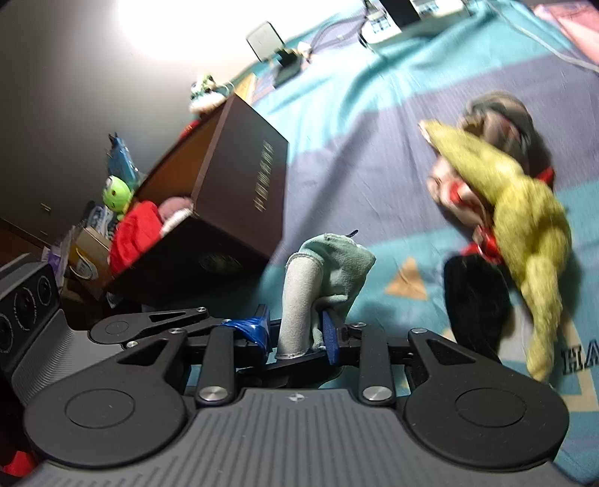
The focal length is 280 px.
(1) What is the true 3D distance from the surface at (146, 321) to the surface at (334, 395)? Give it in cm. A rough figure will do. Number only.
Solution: 15
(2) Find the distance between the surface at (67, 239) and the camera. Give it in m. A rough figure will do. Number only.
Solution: 1.03
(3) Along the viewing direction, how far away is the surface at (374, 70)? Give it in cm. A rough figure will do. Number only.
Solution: 31
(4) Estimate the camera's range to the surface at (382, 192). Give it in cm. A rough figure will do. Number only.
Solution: 24
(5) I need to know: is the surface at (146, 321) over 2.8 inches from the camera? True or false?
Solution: true
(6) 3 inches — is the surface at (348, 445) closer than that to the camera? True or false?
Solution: true
